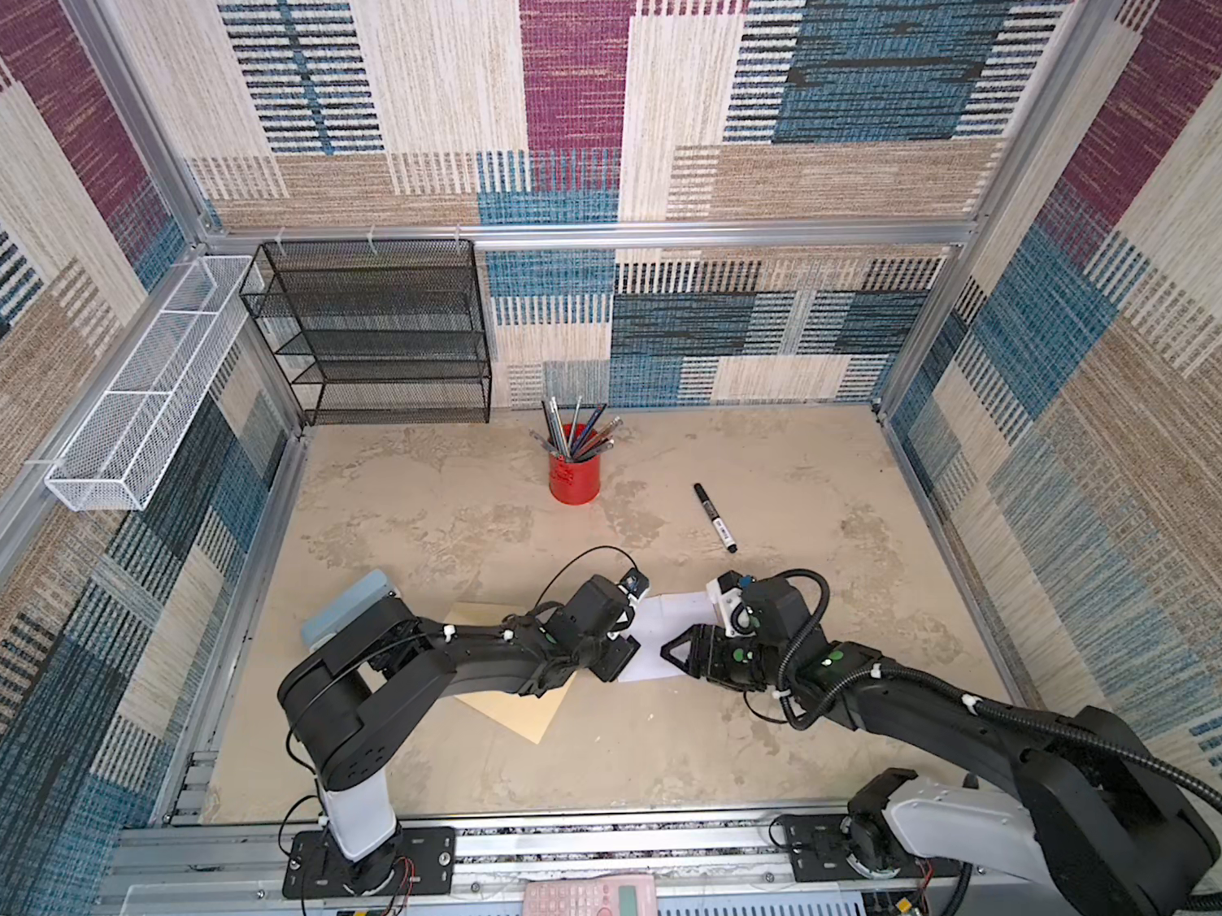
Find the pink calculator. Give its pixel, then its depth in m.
(584, 909), 0.707 m
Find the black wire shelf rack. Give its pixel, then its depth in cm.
(360, 331), 110.5 cm
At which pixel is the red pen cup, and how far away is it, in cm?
(573, 480), 103.6 cm
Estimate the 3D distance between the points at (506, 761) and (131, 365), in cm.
69.2
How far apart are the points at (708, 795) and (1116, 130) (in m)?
0.950
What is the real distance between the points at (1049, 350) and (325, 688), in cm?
97.8
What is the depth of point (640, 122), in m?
0.840
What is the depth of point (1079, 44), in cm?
75.5
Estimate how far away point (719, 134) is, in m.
0.856
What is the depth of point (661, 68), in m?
0.791
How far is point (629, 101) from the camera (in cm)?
82.0
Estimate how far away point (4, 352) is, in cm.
62.1
